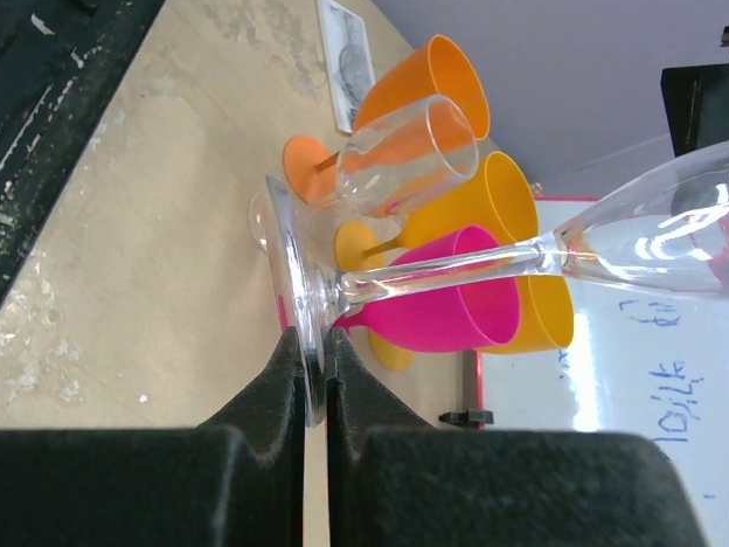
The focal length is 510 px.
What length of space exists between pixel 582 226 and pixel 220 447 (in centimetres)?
14.9

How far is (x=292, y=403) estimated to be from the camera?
88 mm

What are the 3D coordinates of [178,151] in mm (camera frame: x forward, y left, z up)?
(383, 145, 94)

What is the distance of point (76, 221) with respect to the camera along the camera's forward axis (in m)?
0.309

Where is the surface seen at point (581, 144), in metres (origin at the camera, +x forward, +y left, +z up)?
(0.904, -0.368, 0.221)

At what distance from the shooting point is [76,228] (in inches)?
12.10

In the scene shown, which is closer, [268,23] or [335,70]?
[268,23]

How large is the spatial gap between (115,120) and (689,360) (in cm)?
60.9

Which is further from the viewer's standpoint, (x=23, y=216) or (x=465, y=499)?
(x=23, y=216)

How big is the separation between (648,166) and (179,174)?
78.4 centimetres

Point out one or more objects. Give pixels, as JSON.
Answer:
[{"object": "stem", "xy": [471, 261]}]

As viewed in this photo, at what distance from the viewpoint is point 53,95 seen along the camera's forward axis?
31.5 cm

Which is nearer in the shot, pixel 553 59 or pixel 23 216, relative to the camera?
pixel 23 216

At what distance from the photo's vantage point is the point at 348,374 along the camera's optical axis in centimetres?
10.3

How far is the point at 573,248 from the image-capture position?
15.9 centimetres

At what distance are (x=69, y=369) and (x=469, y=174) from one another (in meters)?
0.274

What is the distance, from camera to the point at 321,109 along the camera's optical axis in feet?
1.750

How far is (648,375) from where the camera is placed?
568mm
